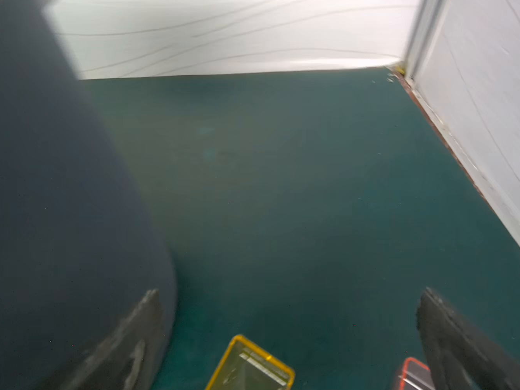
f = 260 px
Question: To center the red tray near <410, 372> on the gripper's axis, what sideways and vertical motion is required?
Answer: 8.3 centimeters to the right; 11.4 centimeters down

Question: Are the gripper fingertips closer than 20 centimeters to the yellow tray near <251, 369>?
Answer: Yes

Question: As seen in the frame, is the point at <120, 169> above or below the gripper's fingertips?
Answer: Above

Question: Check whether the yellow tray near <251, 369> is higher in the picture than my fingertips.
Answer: No

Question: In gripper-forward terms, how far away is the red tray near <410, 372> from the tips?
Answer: 3.6 centimeters

